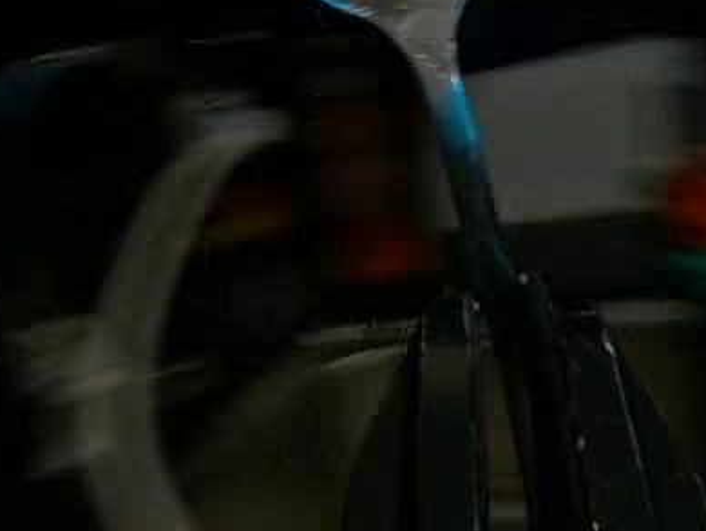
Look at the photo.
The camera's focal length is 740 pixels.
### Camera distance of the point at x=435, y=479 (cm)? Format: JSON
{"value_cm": 7.4}

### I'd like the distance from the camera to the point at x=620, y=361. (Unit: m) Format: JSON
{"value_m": 0.085}

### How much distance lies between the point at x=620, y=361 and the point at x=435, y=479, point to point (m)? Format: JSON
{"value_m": 0.027}

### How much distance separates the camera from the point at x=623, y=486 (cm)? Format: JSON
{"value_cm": 7.0}

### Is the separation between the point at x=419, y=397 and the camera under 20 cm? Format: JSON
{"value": true}

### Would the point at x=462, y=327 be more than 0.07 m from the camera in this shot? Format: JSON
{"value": true}

